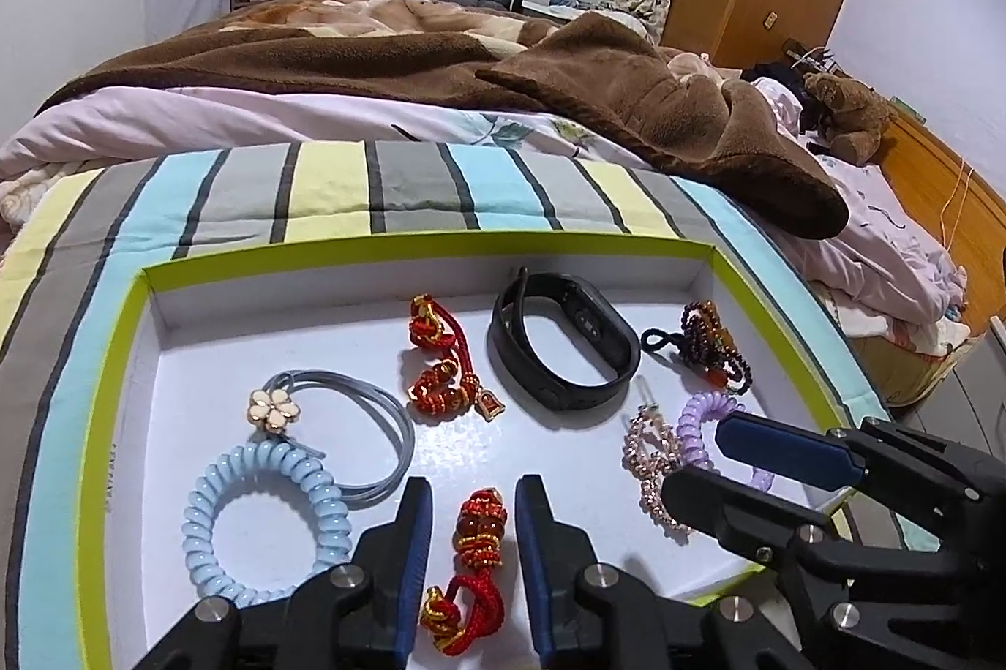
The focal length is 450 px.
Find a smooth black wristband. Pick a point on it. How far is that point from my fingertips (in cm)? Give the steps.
Where the fingertips would meet: at (469, 491), depth: about 13.1 cm
Smooth black wristband: at (593, 317), depth: about 18.3 cm
Ahead = object depth - fingertip depth = 18.3 - 13.1 = 5.2 cm
Right of the fingertips: about 5.2 cm
Down from the fingertips: about -5.8 cm
Straight-line distance = sqrt(ahead^2 + right^2 + down^2) = sqrt(5.2^2 + 5.2^2 + (-5.8)^2) = 9.4 cm
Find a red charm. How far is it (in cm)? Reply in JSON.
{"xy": [479, 529], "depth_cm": 12.5}
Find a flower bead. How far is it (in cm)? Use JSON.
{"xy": [272, 410], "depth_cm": 13.0}
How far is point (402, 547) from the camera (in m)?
0.088
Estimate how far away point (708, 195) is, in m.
0.338
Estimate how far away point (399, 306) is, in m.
0.184
